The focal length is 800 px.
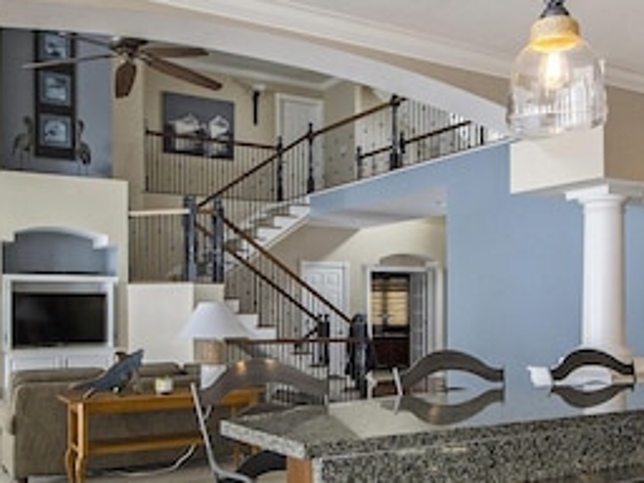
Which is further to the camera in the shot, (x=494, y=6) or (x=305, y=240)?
(x=305, y=240)

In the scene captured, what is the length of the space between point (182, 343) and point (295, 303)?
61.8 inches

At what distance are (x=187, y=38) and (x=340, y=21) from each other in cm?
71

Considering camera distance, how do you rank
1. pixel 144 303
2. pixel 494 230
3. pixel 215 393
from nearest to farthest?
pixel 215 393 < pixel 494 230 < pixel 144 303

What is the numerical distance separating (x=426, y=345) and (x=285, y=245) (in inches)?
114

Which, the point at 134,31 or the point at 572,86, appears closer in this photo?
the point at 572,86

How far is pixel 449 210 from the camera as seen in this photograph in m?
7.46

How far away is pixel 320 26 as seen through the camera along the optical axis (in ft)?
12.5

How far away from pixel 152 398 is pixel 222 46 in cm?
255

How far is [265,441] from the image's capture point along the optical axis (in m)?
1.56

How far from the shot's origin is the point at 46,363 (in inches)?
332

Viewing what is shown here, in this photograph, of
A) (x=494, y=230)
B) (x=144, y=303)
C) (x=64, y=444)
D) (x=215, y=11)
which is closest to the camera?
(x=215, y=11)

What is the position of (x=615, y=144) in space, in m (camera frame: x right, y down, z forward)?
(1.66, -0.53, 4.55)

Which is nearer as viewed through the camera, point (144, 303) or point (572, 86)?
point (572, 86)

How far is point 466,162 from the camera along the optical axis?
287 inches

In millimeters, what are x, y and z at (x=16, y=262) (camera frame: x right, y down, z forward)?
(-3339, 264, 8923)

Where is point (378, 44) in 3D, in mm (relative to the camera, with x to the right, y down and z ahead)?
(280, -940, 3996)

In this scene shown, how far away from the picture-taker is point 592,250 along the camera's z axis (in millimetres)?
4982

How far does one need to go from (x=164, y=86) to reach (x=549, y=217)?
6.91 m

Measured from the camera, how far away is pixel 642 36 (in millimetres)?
4054

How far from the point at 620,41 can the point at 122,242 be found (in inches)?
249

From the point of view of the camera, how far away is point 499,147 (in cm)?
688

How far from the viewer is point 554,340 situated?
626cm
